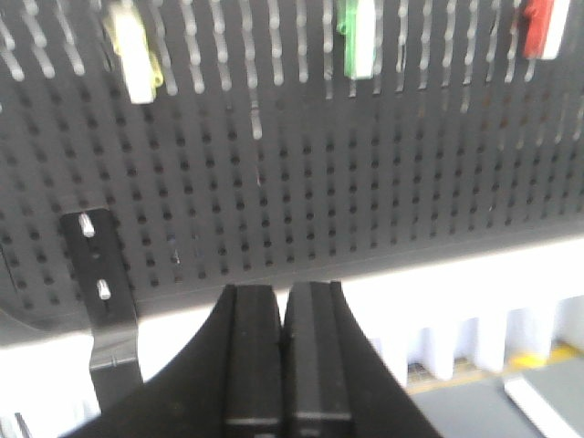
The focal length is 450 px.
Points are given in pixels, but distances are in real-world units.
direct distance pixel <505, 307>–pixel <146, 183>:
281mm
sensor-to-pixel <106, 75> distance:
254mm
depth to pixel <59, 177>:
269mm
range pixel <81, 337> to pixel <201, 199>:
126mm
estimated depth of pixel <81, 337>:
306mm
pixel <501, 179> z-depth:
335mm
